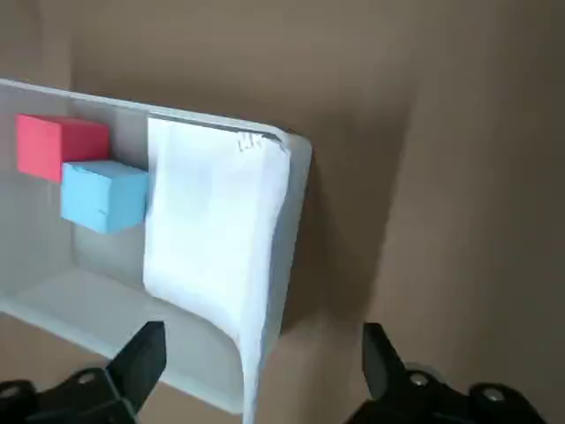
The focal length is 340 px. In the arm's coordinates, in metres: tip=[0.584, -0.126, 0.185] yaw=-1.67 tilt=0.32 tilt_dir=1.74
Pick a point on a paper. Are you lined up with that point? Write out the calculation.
Paper: at (213, 222)
Where the gripper would land: (337, 231)
Gap right in the image ≈ -0.134 m
Gap up in the image ≈ 0.000 m
Image right, in the arm's axes = (cos(yaw), sin(yaw)) = (cos(-1.67), sin(-1.67)) = (-0.099, -0.995)
Image up, in the arm's axes = (-sin(yaw), cos(yaw)) = (0.995, -0.099)
Move = gap right × image right + gap up × image up = -0.134 × (-0.099, -0.995) + 0.000 × (0.995, -0.099) = (0.013, 0.133) m
Goal = tip + move = (0.584, -0.126) + (0.013, 0.133) = (0.597, 0.007) m
Length of the move = √(0.013² + 0.133²) = 0.134 m
Lined up (within 0.02 m)? 0.134 ≥ 0.02, so no
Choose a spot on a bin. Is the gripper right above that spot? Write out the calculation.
Bin: at (107, 296)
Where the gripper would land: (337, 231)
Gap right in the image ≈ -0.271 m
Gap up in the image ≈ -0.095 m
Image right, in the arm's axes = (cos(yaw), sin(yaw)) = (cos(-1.67), sin(-1.67)) = (-0.099, -0.995)
Image up, in the arm's axes = (-sin(yaw), cos(yaw)) = (0.995, -0.099)
Move = gap right × image right + gap up × image up = -0.271 × (-0.099, -0.995) + (-0.095) × (0.995, -0.099) = (-0.068, 0.279) m
Goal = tip + move = (0.584, -0.126) + (-0.068, 0.279) = (0.516, 0.153) m
Length of the move = √((-0.068)² + 0.279²) = 0.287 m
Lined up (within 0.02 m)? 0.287 ≥ 0.02, so no
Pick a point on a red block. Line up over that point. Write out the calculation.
Red block: at (62, 146)
Where the gripper would land: (337, 231)
Gap right in the image ≈ -0.271 m
Gap up in the image ≈ 0.083 m
Image right, in the arm's axes = (cos(yaw), sin(yaw)) = (cos(-1.67), sin(-1.67)) = (-0.099, -0.995)
Image up, in the arm's axes = (-sin(yaw), cos(yaw)) = (0.995, -0.099)
Move = gap right × image right + gap up × image up = -0.271 × (-0.099, -0.995) + 0.083 × (0.995, -0.099) = (0.109, 0.261) m
Goal = tip + move = (0.584, -0.126) + (0.109, 0.261) = (0.693, 0.135) m
Length of the move = √(0.109² + 0.261²) = 0.283 m
Lined up before moving (within 0.02 m)? 0.283 ≥ 0.02, so no
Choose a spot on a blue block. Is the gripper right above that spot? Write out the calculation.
Blue block: at (104, 197)
Where the gripper would land: (337, 231)
Gap right in the image ≈ -0.221 m
Gap up in the image ≈ 0.032 m
Image right, in the arm's axes = (cos(yaw), sin(yaw)) = (cos(-1.67), sin(-1.67)) = (-0.099, -0.995)
Image up, in the arm's axes = (-sin(yaw), cos(yaw)) = (0.995, -0.099)
Move = gap right × image right + gap up × image up = -0.221 × (-0.099, -0.995) + 0.032 × (0.995, -0.099) = (0.054, 0.217) m
Goal = tip + move = (0.584, -0.126) + (0.054, 0.217) = (0.638, 0.091) m
Length of the move = √(0.054² + 0.217²) = 0.224 m
Lined up (within 0.02 m)? 0.224 ≥ 0.02, so no
